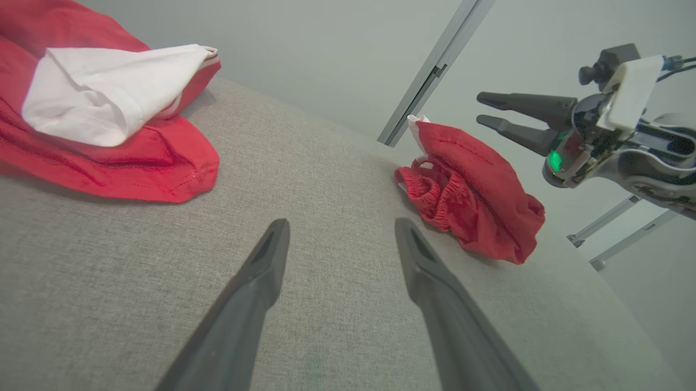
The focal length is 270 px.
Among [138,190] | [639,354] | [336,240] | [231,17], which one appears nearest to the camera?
[138,190]

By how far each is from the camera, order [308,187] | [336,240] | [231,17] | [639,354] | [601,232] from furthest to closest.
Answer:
[601,232]
[231,17]
[639,354]
[308,187]
[336,240]

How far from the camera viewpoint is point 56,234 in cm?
14.6

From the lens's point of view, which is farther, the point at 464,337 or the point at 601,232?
the point at 601,232

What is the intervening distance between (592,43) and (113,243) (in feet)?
3.401

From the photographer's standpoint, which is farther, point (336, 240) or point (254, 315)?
point (336, 240)

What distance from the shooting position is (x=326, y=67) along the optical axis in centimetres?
66.3

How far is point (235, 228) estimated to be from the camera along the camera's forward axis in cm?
20.2

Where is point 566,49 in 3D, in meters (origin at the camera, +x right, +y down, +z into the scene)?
(0.574, -0.421, 0.670)

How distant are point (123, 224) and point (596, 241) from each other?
162.3 cm

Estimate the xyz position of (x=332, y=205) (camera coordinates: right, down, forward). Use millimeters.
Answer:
(-16, -3, 272)

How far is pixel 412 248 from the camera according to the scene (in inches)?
3.47

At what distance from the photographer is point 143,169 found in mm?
196

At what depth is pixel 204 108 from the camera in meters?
0.296

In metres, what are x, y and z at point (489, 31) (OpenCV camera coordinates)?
(0.347, -0.436, 0.638)

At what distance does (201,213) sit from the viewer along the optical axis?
0.198 meters

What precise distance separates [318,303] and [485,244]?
215 millimetres

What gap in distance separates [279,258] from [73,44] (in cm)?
27.6

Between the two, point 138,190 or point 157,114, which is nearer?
point 138,190

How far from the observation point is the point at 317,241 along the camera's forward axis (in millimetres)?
231

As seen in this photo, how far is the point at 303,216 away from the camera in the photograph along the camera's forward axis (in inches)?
9.56

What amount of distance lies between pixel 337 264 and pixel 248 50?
625 millimetres

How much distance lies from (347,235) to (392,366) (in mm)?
113
